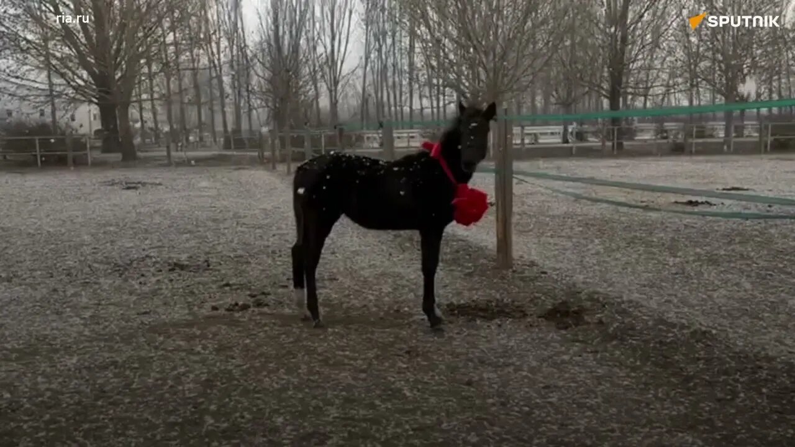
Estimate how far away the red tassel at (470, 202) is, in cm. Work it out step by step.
Edge pixels: (467, 184), (467, 226)
True size ≈ 25.0 cm
Size in the image = 226 - 184 = 42 px
Focal length ≈ 690 px
Distance = focal length × true size / size in the image = 690 × 25.0 / 42 = 410.7 cm
